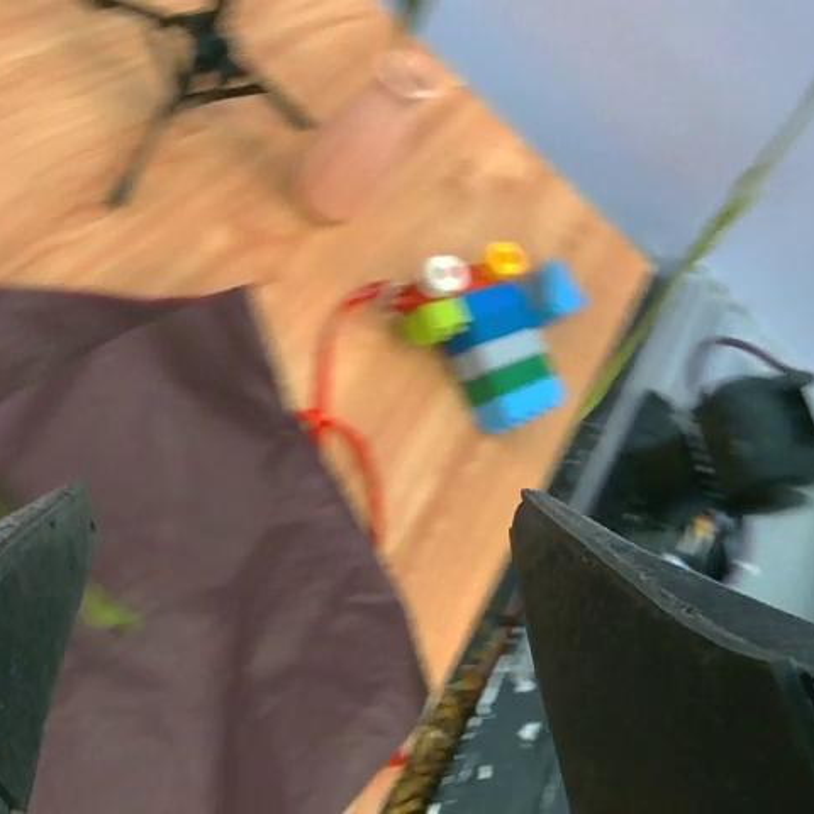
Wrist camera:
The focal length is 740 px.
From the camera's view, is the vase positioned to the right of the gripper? Yes
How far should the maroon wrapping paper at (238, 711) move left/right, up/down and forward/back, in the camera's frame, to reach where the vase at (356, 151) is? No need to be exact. Right by 3 in, then up by 13 in, then forward by 4 in
